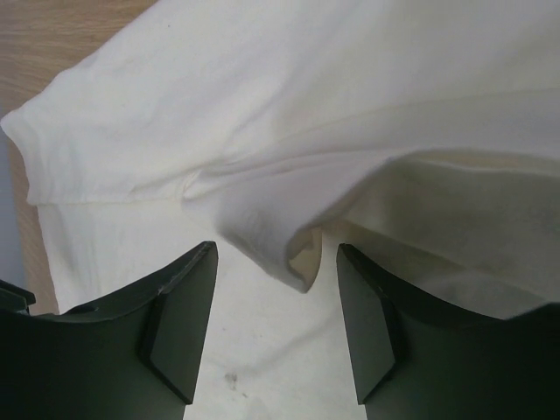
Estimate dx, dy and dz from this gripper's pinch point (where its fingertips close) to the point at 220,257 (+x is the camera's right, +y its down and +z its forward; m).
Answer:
(-0.035, 0.012, 0.063)

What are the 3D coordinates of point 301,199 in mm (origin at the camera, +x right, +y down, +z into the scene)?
(8, -4, 137)

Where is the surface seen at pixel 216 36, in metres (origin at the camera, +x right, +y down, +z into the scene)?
(-0.035, -0.094, 0.184)

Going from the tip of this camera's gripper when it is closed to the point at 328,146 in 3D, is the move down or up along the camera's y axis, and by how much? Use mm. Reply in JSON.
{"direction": "up", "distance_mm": 45}

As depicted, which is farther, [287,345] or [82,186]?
[82,186]

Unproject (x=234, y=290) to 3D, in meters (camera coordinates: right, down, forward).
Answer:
(-0.028, 0.049, 0.209)

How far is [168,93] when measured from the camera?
0.216m

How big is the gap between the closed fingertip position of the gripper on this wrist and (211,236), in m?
0.077

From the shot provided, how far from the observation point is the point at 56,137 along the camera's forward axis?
373 mm

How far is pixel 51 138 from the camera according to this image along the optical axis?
0.385 metres

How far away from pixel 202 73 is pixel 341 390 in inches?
7.27

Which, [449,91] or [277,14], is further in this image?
[277,14]

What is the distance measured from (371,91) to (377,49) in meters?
0.015

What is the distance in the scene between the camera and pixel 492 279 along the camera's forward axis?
11.4cm

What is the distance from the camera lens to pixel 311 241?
0.460 feet

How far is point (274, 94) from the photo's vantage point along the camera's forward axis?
16.1 cm

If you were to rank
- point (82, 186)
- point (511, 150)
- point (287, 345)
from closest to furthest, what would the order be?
1. point (511, 150)
2. point (287, 345)
3. point (82, 186)

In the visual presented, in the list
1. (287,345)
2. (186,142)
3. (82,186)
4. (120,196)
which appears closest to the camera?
(287,345)

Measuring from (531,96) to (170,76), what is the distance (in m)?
0.190

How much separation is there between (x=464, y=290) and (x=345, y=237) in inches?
1.99

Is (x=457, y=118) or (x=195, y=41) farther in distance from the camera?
(x=195, y=41)

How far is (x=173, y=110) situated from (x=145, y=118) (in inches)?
1.41

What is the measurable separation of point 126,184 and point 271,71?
0.572 ft

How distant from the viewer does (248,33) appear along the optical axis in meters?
0.169

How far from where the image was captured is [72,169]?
358mm

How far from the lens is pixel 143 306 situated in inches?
3.01

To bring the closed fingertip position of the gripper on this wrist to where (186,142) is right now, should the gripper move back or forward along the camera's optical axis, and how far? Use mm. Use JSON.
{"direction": "forward", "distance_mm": 62}
